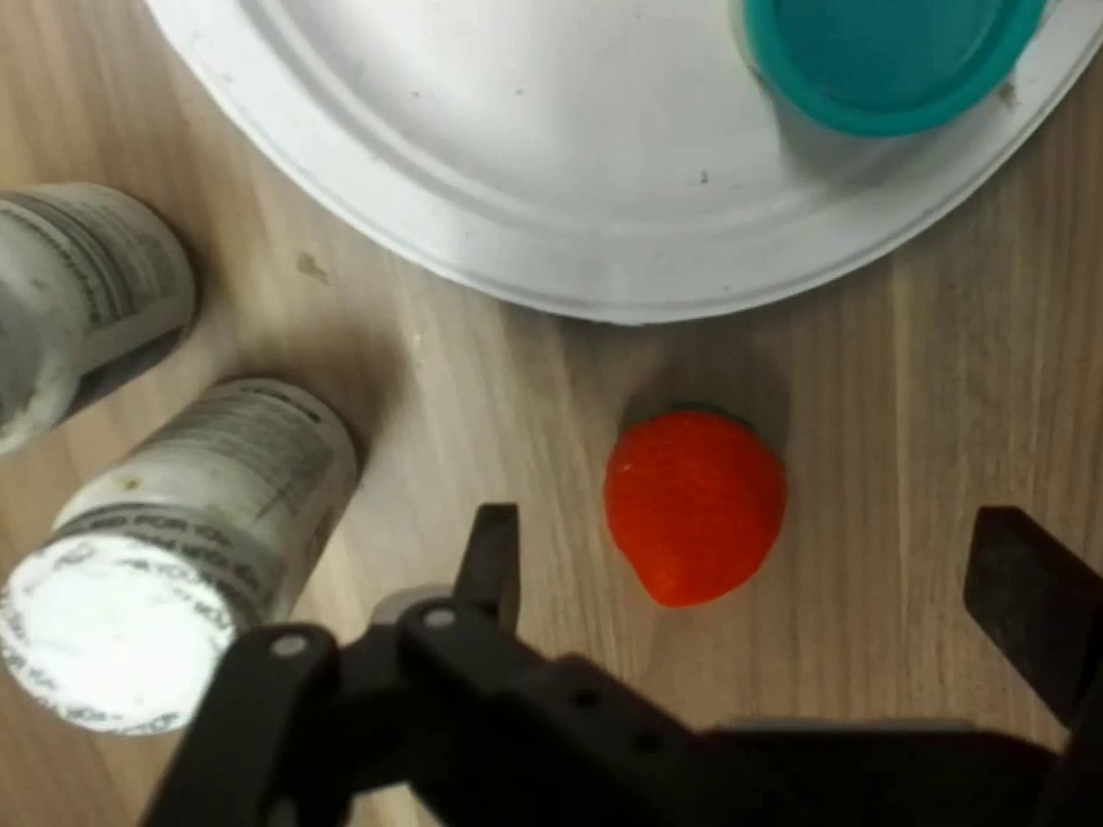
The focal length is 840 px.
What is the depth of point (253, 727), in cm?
9.2
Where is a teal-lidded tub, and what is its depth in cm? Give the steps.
Position in the image: (888, 58)
Edges: (756, 69), (1012, 69)
Size in the image = 1012 - 756 = 256 px
True size ≈ 4.3 cm
Depth = focal length × true size / size in the image = 840 × 4.3 / 256 = 14.1 cm
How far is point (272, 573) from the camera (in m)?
0.16
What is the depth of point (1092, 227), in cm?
21.1
